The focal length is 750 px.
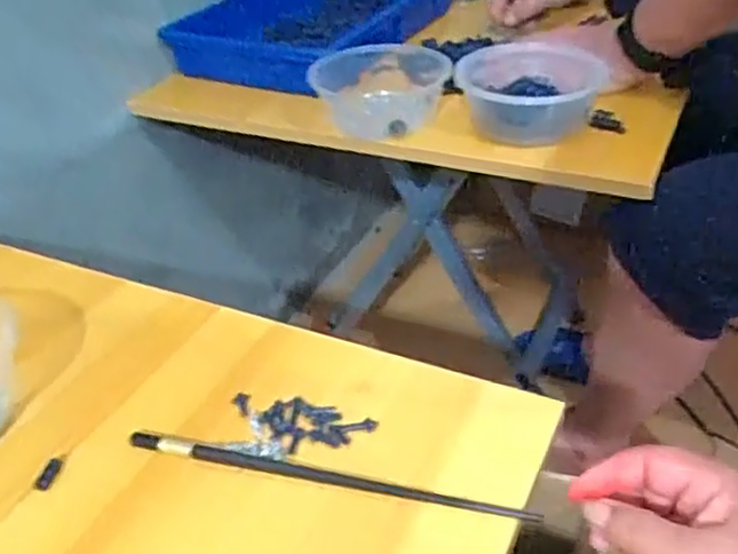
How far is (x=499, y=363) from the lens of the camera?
1217mm

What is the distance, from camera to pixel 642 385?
3.609 ft

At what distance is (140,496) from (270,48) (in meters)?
0.577

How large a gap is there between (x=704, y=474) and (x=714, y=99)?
498 mm

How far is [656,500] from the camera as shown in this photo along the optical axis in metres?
0.365

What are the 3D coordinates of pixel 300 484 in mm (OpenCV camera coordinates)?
(-38, 114, 409)

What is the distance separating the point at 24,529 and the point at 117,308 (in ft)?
0.579

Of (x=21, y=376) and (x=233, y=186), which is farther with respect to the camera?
(x=233, y=186)

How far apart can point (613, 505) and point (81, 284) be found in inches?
15.89

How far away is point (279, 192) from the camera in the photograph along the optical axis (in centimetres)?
117.2

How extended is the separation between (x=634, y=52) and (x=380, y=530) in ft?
1.792

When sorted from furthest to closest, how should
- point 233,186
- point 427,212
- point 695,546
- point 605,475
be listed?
point 233,186 → point 427,212 → point 605,475 → point 695,546

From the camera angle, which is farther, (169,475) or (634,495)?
(169,475)

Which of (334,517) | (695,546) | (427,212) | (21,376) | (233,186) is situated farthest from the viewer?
(233,186)

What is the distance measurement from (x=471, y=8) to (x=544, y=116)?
15.32 inches

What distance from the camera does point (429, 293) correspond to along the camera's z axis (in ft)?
4.475

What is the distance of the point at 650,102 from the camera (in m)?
0.750

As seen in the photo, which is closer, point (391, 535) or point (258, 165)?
point (391, 535)

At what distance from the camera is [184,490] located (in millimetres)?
412

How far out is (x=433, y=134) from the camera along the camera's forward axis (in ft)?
2.400

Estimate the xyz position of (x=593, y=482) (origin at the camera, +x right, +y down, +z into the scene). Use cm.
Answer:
(10.9, 10.0, 36.5)

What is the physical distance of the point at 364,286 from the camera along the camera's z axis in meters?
1.346

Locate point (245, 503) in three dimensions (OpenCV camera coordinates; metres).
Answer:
(-0.068, 0.124, 0.408)
